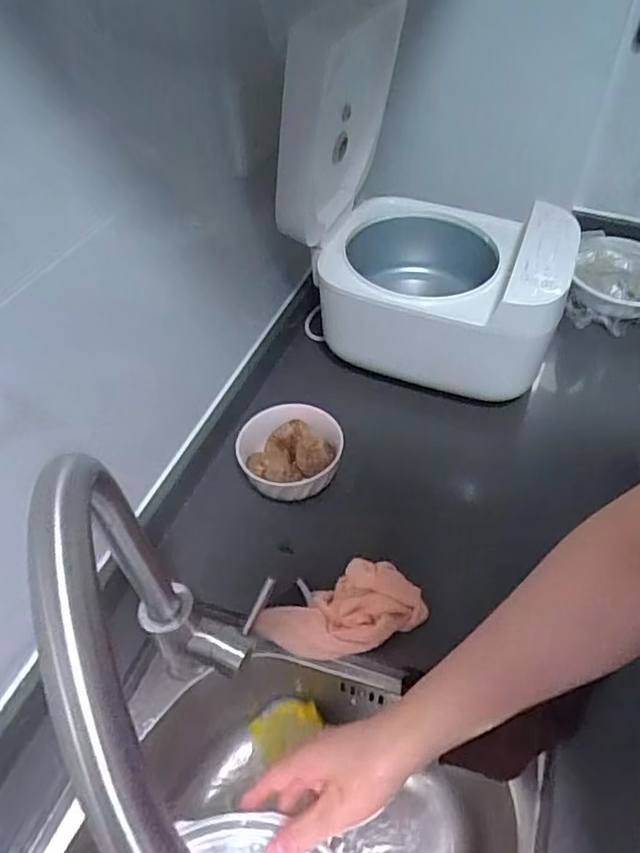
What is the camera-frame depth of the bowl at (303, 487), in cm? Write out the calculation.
Edges: (234, 452), (343, 452)
True span across the view ≈ 12.1 cm
Apparent span = 343 − 234 = 109 px
Focal length ≈ 570 px
Depth = focal length × true span ÷ apparent span = 570 × 12.1 ÷ 109 = 63.3 cm
